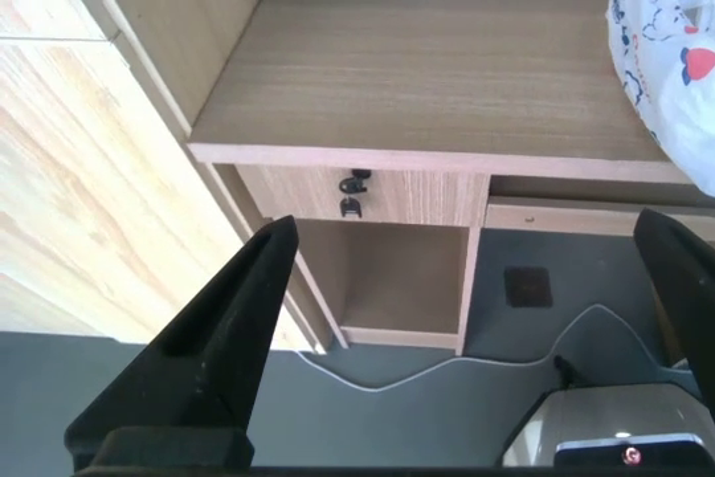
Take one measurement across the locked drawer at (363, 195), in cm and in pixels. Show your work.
Actual size ≈ 28.2 cm
Edges: (251, 191), (486, 200)
Size in the image = √((486 − 251)² + (200 − 191)²) = 235 px
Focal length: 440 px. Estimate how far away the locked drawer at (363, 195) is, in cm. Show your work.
Distance from the camera = focal length × actual size ÷ size in the image = 440 × 28.2 ÷ 235 = 52.8 cm
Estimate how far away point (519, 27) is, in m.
0.548
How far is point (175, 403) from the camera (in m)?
0.074
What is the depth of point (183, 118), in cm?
43.9
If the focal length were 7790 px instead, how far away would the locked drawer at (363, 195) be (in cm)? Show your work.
Distance from the camera = focal length × actual size ÷ size in the image = 7790 × 28.2 ÷ 235 = 934.8 cm
